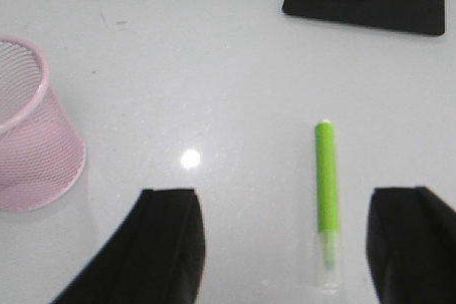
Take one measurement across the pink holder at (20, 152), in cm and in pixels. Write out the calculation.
Physical span ≈ 12.4 cm
Edge pixels: (20, 39), (20, 211)
Apparent span = 211 − 39 = 172 px
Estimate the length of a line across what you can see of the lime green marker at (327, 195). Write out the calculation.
Physical span ≈ 12.9 cm
Edge pixels: (325, 120), (330, 291)
Apparent span = √((330 − 325)² + (291 − 120)²) = 171 px
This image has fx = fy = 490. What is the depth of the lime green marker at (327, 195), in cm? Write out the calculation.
Depth = focal length × physical span ÷ apparent span = 490 × 12.9 ÷ 171 = 37.0 cm
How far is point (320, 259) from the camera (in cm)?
34.6
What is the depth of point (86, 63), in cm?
45.9
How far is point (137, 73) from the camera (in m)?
0.452
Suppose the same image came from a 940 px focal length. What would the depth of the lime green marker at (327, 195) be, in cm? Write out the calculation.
Depth = focal length × physical span ÷ apparent span = 940 × 12.9 ÷ 171 = 70.9 cm
